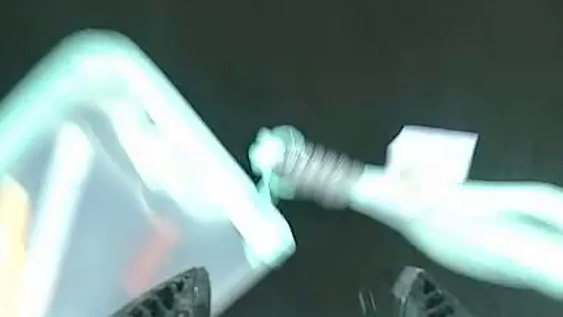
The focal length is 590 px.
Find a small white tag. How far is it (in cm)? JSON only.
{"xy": [422, 154], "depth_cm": 26.7}
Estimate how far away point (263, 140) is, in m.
0.281
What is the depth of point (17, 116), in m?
0.306
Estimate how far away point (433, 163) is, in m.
0.266
